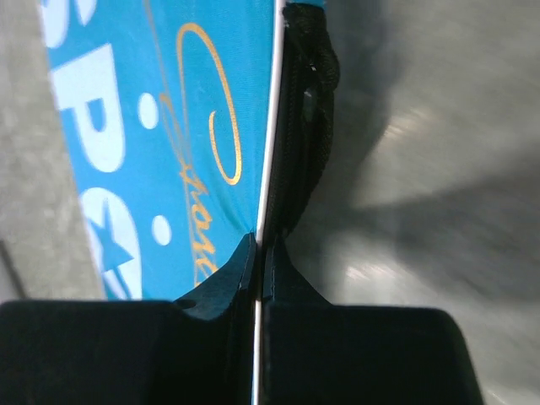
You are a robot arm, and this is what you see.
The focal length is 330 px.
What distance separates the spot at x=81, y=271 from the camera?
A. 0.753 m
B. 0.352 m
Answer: B. 0.352 m
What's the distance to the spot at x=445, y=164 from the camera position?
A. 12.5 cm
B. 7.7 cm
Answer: A. 12.5 cm
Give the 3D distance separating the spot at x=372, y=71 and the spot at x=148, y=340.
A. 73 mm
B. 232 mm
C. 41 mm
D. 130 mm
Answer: D. 130 mm
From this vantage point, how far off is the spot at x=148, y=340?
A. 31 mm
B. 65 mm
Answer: A. 31 mm
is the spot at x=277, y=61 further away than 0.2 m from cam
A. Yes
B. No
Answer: B. No
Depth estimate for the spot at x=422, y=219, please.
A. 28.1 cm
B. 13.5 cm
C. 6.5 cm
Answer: B. 13.5 cm
